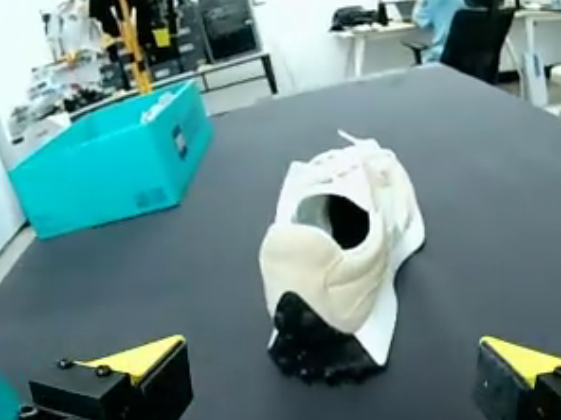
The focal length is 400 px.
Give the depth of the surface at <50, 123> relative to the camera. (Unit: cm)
About 271cm.
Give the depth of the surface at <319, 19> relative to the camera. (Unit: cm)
About 297cm.
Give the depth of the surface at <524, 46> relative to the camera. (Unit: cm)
About 273cm.
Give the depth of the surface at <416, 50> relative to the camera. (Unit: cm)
About 229cm.
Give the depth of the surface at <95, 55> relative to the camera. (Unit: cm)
About 305cm.
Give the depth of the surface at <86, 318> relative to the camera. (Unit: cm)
About 41cm.
